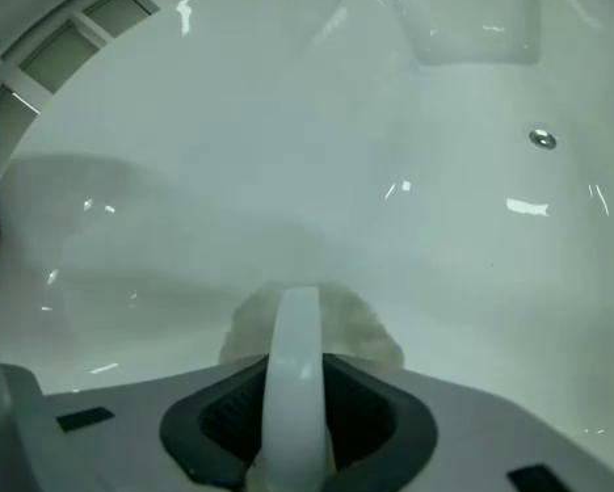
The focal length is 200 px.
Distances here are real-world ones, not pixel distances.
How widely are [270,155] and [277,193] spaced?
6.7cm

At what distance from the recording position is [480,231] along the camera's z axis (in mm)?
258

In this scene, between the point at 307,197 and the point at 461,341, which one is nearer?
the point at 461,341

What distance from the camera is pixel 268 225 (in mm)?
295

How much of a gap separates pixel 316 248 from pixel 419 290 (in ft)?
0.544

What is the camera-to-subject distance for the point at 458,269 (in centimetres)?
25.1

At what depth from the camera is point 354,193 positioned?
13.06 inches

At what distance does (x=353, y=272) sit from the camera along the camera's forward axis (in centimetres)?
30.3

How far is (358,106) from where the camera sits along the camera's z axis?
0.362 m

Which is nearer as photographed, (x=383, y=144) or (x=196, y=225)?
(x=196, y=225)

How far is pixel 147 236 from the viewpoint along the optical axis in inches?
9.76

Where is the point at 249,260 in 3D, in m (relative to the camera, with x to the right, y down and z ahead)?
(-0.081, 0.020, 0.278)

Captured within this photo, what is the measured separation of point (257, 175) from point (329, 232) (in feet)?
0.478

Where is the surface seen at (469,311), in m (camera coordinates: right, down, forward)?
(0.220, 0.087, 0.219)

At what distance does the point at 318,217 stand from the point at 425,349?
247 mm

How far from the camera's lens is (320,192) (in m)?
0.318

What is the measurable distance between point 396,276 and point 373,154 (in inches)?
8.95

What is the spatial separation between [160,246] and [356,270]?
11.64 inches

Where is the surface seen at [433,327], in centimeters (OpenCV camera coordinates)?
(17.2, 10.9, 23.2)

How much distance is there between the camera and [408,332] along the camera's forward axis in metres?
0.243

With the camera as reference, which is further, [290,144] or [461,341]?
[290,144]
